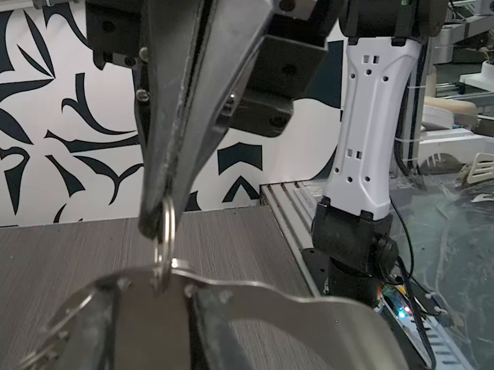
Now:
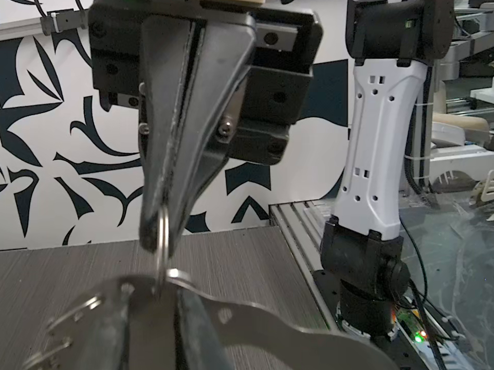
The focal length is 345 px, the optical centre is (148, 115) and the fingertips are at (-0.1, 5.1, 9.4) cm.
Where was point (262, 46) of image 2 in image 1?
[278, 13]
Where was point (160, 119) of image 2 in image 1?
[164, 96]
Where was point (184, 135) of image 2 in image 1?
[191, 116]
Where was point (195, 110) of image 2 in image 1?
[204, 87]
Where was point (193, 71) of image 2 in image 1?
[203, 42]
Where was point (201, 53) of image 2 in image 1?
[213, 21]
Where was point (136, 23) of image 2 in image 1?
out of view
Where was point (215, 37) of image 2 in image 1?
[230, 3]
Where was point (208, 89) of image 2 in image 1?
[219, 63]
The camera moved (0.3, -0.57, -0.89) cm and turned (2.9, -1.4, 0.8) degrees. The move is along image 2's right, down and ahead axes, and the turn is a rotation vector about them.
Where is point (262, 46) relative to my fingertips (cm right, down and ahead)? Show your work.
Match in image 1: (278, 13)
Lens distortion: small, but non-square pixels can throw off triangulation
Depth by eye ~ 15.1 cm
Right of the camera ~ 5.0 cm
Down from the camera ~ -2.8 cm
From the fingertips = (right, down, depth) - fingertips = (5.0, -2.8, 15.1) - (-0.1, 5.1, 9.4) = (5.1, -7.9, 5.7) cm
If I closed now, would that point be between the fingertips? no
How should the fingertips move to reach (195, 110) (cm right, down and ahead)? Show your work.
Match in image 1: (204, 87)
Lens distortion: small, but non-square pixels can throw off triangulation
Depth by eye ~ 11.5 cm
Right of the camera = (x - centre x) * depth / focal length = (195 - 148) * 11.5 / 345 = 1.6 cm
Down from the camera = (y - centre y) * depth / focal length = (110 - 115) * 11.5 / 345 = -0.2 cm
From the fingertips = (right, down, depth) - fingertips = (1.6, -0.2, 11.5) - (-0.1, 5.1, 9.4) = (1.7, -5.3, 2.1) cm
If I closed now, would that point be between the fingertips? no
